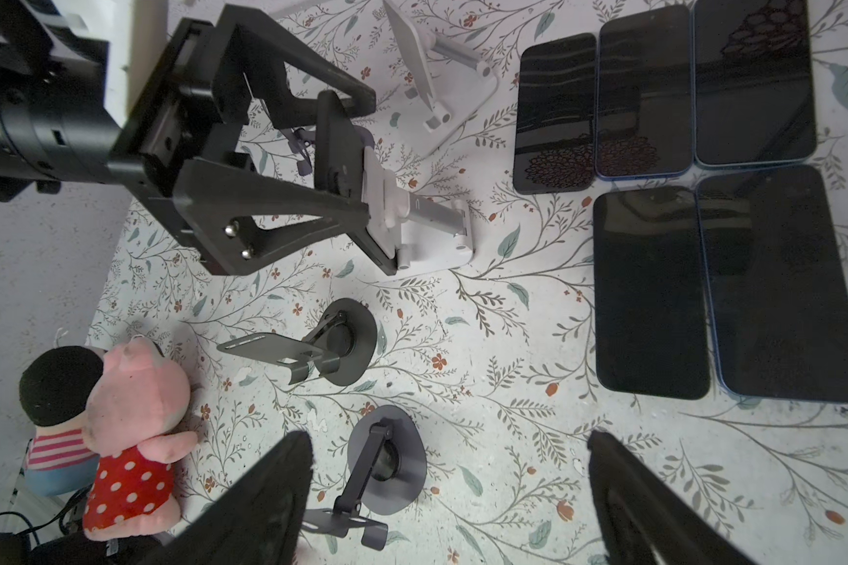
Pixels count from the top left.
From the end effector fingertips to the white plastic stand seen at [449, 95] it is 13.7 in.
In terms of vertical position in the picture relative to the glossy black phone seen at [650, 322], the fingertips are further down.
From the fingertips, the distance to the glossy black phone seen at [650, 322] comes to 8.3 in.
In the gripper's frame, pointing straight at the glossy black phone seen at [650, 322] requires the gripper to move down.
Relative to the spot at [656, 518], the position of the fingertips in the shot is higher.
